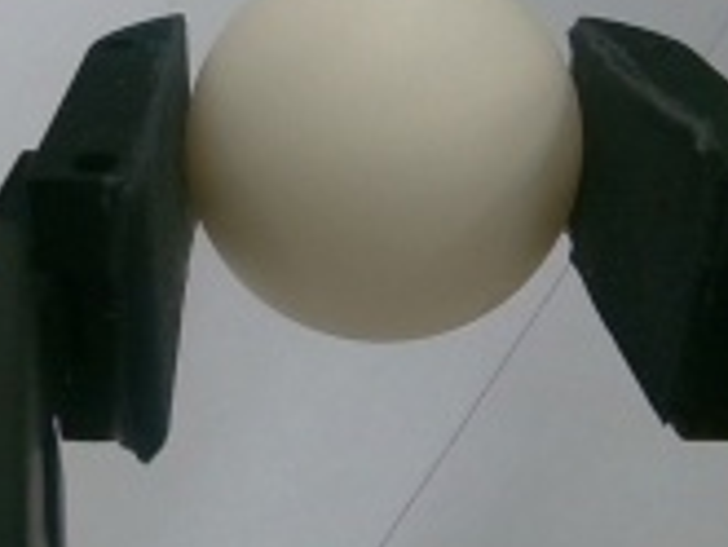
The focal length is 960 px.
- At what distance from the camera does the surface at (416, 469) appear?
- about 23.7 cm
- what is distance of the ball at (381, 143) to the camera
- about 9.6 cm
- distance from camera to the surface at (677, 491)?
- about 24.4 cm
